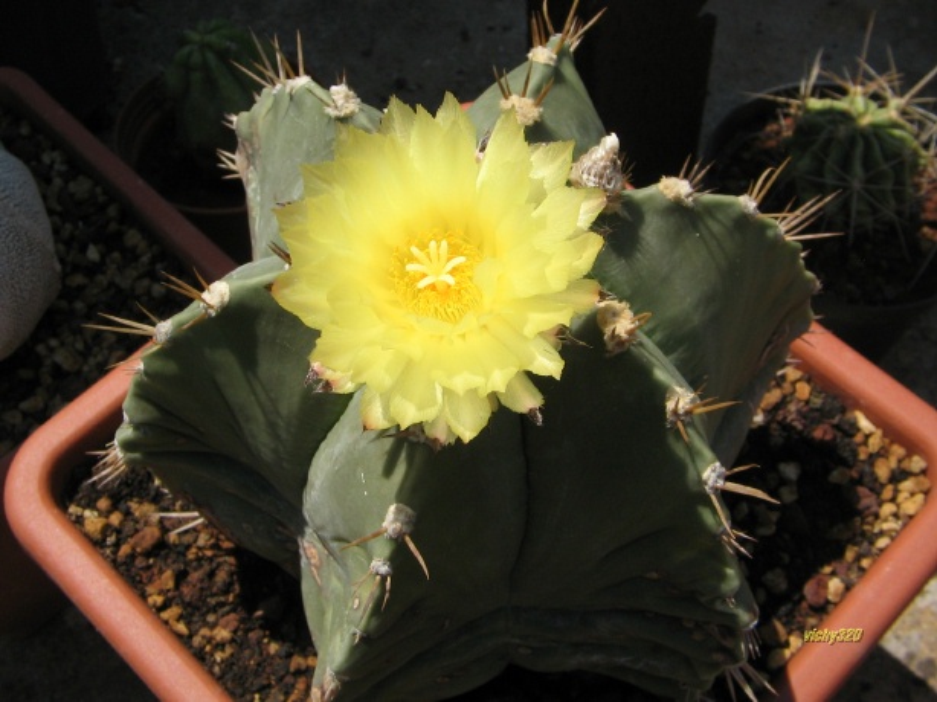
How far away does the green cactus body at [508, 492] sit from the point where this was shot? Roughly is fine.
=> Roughly 35 centimetres.
Give an estimate of the distance between the flower center at [437, 275] and the green cactus body at [508, 492]. Roughly is fine.
=> Somewhere around 6 centimetres.
Tell me the distance between the camera and the green barrel cactus at [211, 87]. Roughly is fine.
=> Its depth is about 59 centimetres.
Estimate the real-world distance between the yellow flower at [438, 269] and the green barrel cactus at [211, 87]. Roughly is fine.
=> Straight line: 31 centimetres.
Depth estimate for the yellow flower, please. Roughly is fine.
=> The depth is 31 centimetres.
